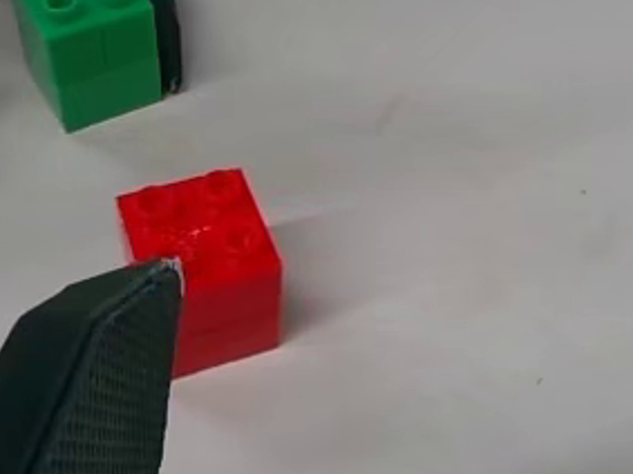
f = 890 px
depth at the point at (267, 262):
7.7 in
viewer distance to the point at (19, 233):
9.2 in
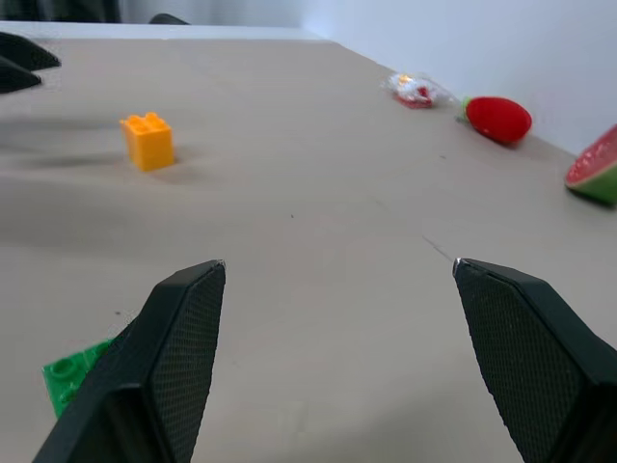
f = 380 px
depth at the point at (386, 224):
13.3 in
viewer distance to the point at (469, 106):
22.7 in
